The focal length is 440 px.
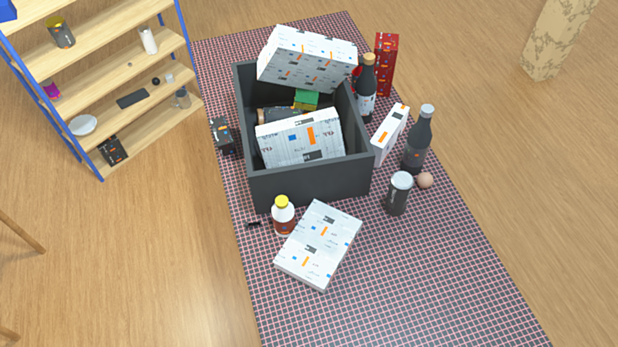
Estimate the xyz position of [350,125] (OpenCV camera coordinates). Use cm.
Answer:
(11.0, -12.8, 118.1)

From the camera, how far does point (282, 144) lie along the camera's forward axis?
1.072 metres

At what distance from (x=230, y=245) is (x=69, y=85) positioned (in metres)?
1.025

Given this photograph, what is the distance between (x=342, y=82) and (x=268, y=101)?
275mm

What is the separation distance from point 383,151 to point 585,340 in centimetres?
127.0

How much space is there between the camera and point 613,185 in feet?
7.039

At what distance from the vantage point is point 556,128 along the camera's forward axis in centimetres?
236.5

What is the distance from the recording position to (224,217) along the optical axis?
207.9cm

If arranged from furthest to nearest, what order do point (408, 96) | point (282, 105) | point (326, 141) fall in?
point (408, 96)
point (282, 105)
point (326, 141)

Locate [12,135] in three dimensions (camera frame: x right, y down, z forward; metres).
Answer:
(-1.615, -0.209, 2.403)

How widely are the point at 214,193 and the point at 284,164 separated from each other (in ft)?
3.725

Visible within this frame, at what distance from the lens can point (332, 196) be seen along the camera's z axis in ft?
3.719

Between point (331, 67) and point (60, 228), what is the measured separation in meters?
1.627

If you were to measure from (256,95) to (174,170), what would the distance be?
42.64 inches

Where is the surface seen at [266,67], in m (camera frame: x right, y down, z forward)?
(-0.106, -0.267, 1.103)

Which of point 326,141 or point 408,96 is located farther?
point 408,96

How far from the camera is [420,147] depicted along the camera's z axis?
1.097 m

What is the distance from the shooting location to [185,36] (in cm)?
212.5

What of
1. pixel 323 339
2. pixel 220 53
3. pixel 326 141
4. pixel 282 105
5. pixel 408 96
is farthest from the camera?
pixel 408 96

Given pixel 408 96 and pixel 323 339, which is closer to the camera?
pixel 323 339

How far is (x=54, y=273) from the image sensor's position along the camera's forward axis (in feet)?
6.322

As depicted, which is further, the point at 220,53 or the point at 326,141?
the point at 220,53

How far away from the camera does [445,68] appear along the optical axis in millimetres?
2657
